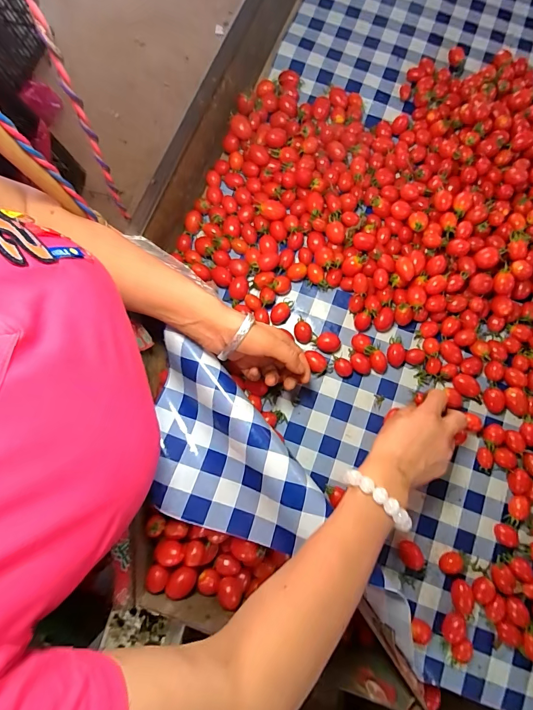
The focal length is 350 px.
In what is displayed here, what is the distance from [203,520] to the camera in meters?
0.395

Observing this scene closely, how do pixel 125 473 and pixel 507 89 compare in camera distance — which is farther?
pixel 507 89

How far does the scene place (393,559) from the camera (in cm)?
44.4

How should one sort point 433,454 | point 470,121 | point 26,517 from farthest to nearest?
point 470,121 → point 433,454 → point 26,517

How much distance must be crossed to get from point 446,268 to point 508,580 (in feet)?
1.289

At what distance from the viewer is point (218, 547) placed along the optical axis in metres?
0.425

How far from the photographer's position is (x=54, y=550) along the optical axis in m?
0.224

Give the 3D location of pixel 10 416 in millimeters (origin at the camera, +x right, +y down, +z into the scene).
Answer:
(-142, 32, 219)

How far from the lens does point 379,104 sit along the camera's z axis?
0.525 m

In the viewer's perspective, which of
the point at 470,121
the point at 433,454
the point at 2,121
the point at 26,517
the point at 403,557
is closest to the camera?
the point at 26,517

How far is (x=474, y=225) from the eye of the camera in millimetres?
455

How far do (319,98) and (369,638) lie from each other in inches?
29.61

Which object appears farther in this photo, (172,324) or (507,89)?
(507,89)

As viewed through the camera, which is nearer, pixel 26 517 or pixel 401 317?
pixel 26 517

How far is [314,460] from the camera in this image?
0.468 m

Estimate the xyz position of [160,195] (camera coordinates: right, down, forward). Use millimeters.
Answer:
(-126, -199, 437)

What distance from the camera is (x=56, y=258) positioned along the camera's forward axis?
10.76 inches

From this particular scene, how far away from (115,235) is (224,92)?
270 millimetres

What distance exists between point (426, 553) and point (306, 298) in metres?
0.363

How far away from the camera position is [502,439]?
1.400 feet

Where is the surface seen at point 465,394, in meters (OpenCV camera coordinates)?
(0.269, 0.050, 0.447)

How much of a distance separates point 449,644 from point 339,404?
0.305m

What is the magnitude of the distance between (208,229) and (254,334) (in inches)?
8.28
